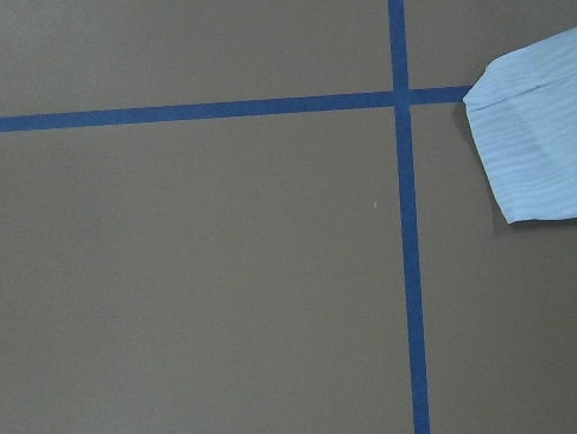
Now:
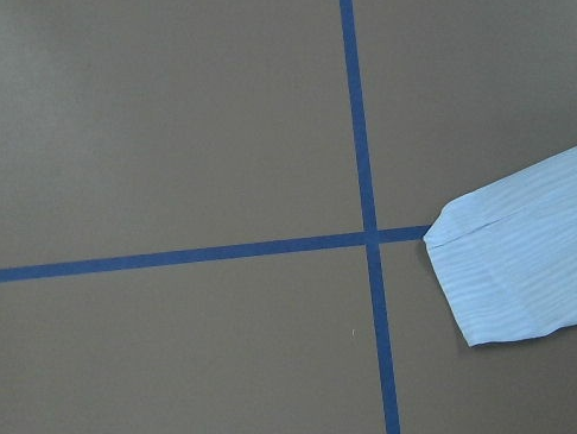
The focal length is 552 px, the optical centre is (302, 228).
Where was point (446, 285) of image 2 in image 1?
[486, 155]
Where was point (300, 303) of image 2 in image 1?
[316, 170]
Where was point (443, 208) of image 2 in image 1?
[488, 66]
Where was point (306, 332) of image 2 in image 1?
[322, 203]
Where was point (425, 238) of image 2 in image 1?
[465, 99]
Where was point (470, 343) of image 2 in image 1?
[509, 220]
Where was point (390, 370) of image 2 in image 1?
[414, 248]
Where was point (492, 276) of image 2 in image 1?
[539, 146]
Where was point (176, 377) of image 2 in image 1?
[171, 248]
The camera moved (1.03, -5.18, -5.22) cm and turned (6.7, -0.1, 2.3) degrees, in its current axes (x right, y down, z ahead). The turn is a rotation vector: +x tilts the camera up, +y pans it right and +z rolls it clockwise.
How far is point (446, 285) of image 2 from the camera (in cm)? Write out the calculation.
Same point in image 1: (486, 155)
Lens distortion: small
With the camera's turn undone = (486, 155) rotated by (-6.7, 0.1, -2.3) degrees = (484, 213)
Parallax in y = 213 - 285 = -72 px
Pixels from centre = 213 - 228 = -15 px
Depth = (focal length * move down - pixels from centre * move ahead) / parallax = (552 * (-5.18) - (-15) * (-5.22)) / (-72) = (-2859.36 - 78.3) / (-72) = -2937.66 / (-72) = 40.8 cm
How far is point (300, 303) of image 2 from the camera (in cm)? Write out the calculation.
Same point in image 1: (316, 170)
Lens distortion: small
With the camera's turn undone = (316, 170) rotated by (-6.7, 0.1, -2.3) degrees = (316, 234)
Parallax in y = 234 - 303 = -69 px
Pixels from centre = 234 - 228 = 6 px
Depth = (focal length * move down - pixels from centre * move ahead) / parallax = (552 * (-5.18) - 6 * (-5.22)) / (-69) = (-2859.36 - (-31.32)) / (-69) = -2828.04 / (-69) = 41.0 cm
